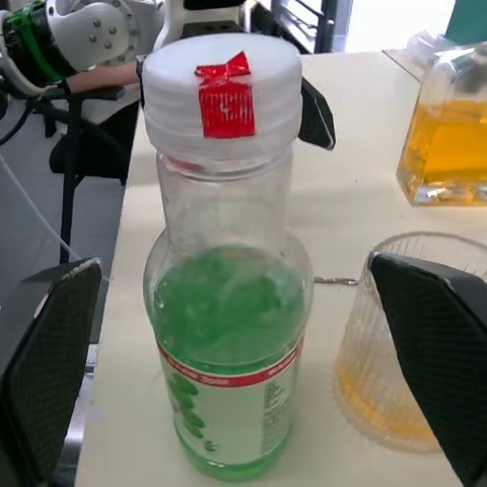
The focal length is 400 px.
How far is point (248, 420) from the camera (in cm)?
15.7
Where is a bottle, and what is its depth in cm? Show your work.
Position in the image: (464, 147)
Opposite edges: (460, 48), (460, 204)
Apparent span = 204 - 48 = 156 px
True span ~ 12.6 cm
Distance from the camera = focal length * true span / apparent span = 400 * 12.6 / 156 = 32.3 cm
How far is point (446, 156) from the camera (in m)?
0.322
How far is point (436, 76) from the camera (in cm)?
30.5
